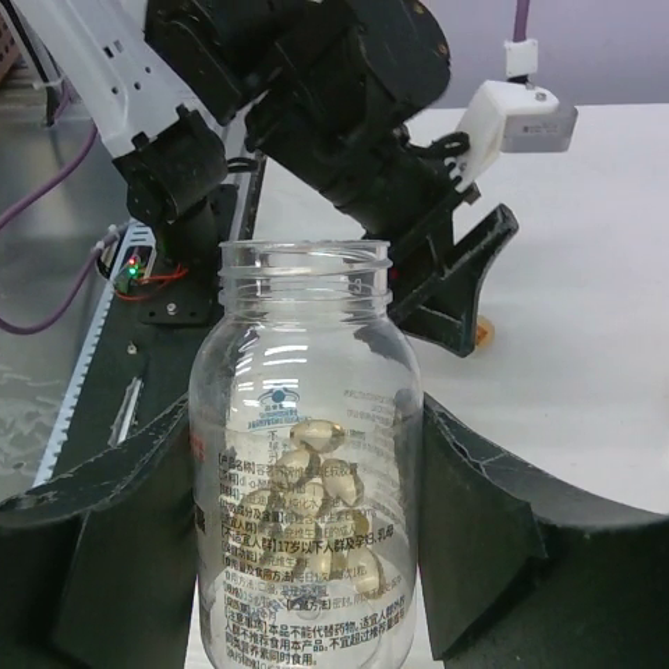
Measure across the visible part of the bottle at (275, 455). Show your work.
Actual size ~ 4.6 cm
Edge pixels: (194, 455), (420, 455)
Size in the image = 420 - 194 = 226 px
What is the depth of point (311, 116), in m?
0.29
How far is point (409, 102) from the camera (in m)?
0.25
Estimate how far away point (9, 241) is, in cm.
60.5
